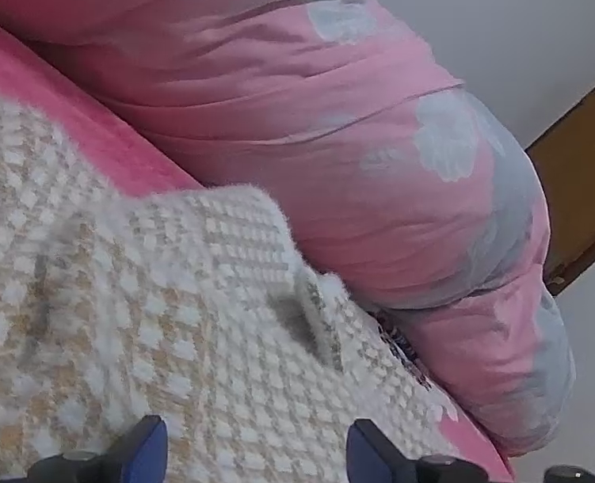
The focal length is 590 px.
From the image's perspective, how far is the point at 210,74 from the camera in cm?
38.1

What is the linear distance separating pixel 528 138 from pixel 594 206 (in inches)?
27.88

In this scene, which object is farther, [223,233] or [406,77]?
[406,77]

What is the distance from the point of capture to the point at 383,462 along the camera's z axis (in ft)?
0.361

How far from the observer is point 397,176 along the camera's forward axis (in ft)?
1.611

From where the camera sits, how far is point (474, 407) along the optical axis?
2.543 feet

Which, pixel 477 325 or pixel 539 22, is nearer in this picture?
pixel 477 325

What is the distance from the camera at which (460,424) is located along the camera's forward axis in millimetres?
688

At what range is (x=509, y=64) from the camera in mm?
2528

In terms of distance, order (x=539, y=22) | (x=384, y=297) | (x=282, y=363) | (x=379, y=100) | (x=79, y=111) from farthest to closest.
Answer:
(x=539, y=22)
(x=384, y=297)
(x=379, y=100)
(x=79, y=111)
(x=282, y=363)

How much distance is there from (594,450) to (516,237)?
111.8cm

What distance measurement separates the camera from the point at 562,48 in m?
2.537

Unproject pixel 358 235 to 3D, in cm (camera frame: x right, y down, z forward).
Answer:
(5.4, -0.5, 51.5)

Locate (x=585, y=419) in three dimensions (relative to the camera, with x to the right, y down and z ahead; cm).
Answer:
(85.4, 50.3, 151.3)

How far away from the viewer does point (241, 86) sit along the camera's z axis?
0.394 metres

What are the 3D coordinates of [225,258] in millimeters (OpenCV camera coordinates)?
(-37, 9, 301)

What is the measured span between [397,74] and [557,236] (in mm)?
1882

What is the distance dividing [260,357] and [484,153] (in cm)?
41.0

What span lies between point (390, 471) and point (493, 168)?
534 millimetres

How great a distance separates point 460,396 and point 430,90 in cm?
43.5

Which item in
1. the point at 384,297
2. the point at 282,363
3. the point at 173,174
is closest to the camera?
the point at 282,363

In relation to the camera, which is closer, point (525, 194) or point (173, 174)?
point (173, 174)

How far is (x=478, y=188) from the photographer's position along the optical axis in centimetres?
56.7
